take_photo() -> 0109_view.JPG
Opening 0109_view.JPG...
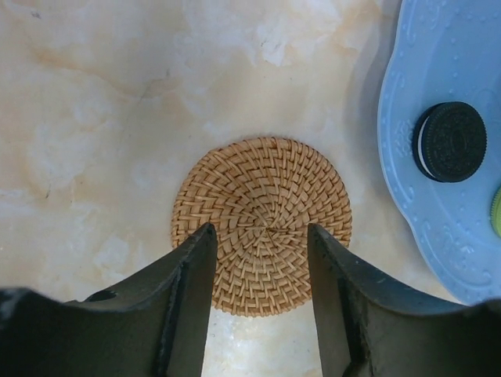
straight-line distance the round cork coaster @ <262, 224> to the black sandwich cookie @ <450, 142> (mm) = 116
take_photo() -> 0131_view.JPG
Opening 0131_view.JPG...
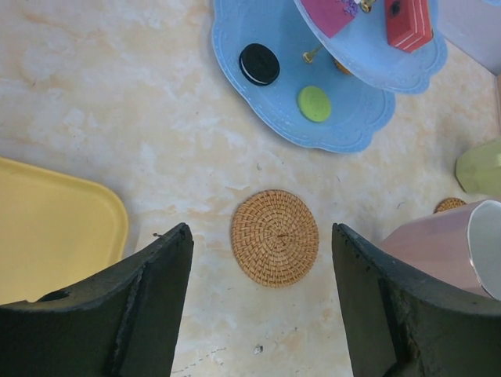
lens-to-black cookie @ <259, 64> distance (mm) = 368
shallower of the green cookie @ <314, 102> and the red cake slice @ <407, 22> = red cake slice
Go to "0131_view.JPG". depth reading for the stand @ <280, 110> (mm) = 378
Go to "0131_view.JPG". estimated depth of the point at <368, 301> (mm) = 97
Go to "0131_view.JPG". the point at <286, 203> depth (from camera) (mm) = 355
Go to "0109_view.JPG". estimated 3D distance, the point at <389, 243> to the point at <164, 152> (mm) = 142
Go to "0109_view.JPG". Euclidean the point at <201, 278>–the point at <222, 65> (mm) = 108
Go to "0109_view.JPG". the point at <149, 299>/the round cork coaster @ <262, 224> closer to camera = point at <149, 299>
